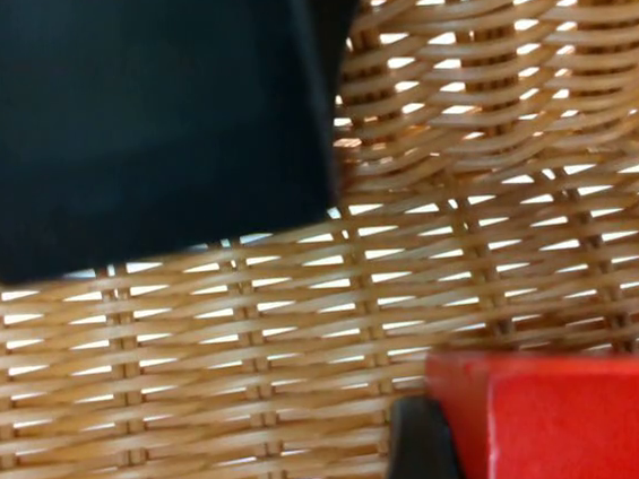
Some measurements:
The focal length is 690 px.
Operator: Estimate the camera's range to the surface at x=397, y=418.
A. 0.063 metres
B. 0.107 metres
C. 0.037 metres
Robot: B
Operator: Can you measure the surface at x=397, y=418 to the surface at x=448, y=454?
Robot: 0.015 metres.
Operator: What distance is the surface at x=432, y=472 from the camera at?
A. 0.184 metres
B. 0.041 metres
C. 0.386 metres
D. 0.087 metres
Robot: D
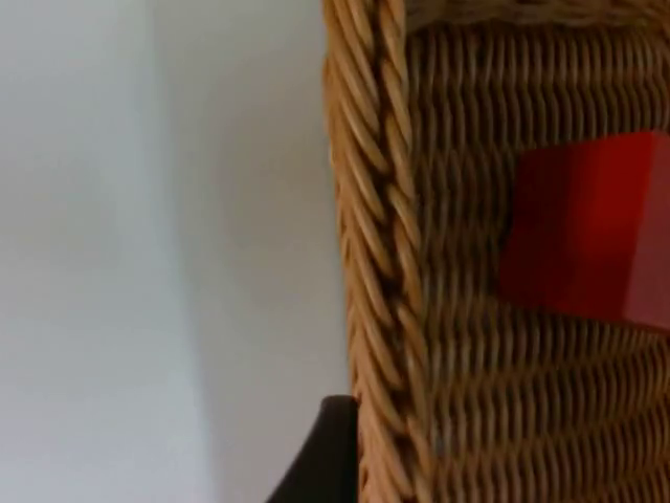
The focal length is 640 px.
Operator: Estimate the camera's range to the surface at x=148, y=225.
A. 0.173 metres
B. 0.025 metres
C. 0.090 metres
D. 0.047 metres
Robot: A
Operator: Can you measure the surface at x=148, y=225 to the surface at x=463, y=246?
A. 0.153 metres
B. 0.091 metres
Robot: B
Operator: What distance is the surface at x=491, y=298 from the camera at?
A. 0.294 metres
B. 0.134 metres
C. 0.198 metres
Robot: C
